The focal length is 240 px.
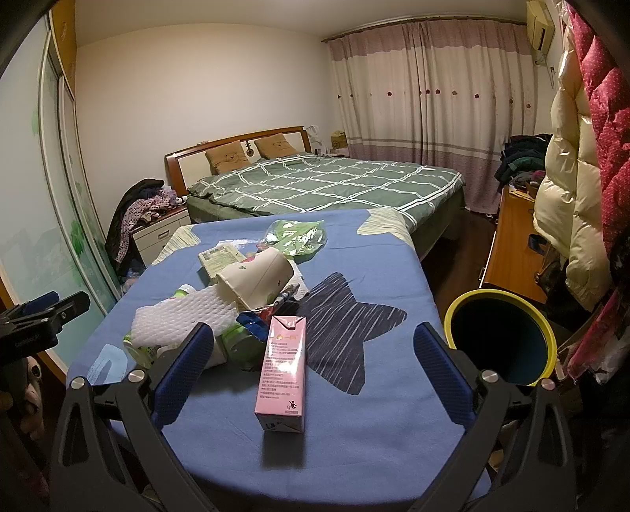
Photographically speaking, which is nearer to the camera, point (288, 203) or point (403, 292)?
point (403, 292)

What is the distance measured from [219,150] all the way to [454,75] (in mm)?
2866

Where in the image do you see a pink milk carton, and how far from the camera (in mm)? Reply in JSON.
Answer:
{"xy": [284, 374], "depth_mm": 200}

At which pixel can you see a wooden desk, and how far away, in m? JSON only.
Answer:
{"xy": [512, 244], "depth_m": 0.738}

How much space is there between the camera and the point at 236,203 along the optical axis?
154.7 cm

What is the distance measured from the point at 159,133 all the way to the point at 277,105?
1.55m

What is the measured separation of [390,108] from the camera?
2.66 meters

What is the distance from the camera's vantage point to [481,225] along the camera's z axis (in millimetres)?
2283

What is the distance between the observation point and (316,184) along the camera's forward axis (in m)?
1.75

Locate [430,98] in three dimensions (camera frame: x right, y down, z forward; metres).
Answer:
(1.433, -1.941, 2.223)

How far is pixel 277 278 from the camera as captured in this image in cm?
31.3

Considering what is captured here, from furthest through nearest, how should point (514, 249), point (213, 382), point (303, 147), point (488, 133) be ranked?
point (303, 147)
point (488, 133)
point (514, 249)
point (213, 382)

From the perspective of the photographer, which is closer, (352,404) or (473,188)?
(352,404)

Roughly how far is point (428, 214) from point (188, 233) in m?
1.13

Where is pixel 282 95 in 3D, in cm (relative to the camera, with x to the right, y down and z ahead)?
(-40.4, -215.8, 267.0)

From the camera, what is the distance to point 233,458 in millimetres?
164

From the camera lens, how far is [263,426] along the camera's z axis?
0.601 ft

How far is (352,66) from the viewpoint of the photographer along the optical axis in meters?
2.66

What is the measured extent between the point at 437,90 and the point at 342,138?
1.65 m
